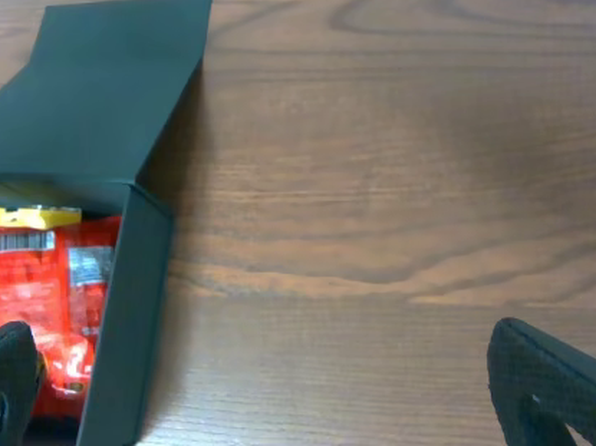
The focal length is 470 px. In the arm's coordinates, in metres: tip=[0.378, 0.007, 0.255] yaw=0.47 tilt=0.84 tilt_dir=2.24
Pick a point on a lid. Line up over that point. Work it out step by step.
Lid: at (69, 124)
Where the gripper would land: (337, 372)
Error right in the image ≈ -0.209 m
Error up in the image ≈ 0.195 m
Image right, in the arm's axes = (cos(yaw), sin(yaw)) = (cos(0.47), sin(0.47)) = (0.892, 0.453)
Image up, in the arm's axes = (-sin(yaw), cos(yaw)) = (-0.453, 0.892)
Move = error right × image right + error up × image up = -0.209 × (0.892, 0.453) + 0.195 × (-0.453, 0.892) = (-0.275, 0.079) m
Target = tip + move = (0.378, 0.007) + (-0.275, 0.079) = (0.103, 0.086) m
Length of the move = √((-0.275)² + 0.079²) = 0.286 m
Already lined up (within 0.02 m)? 0.286 ≥ 0.02, so no
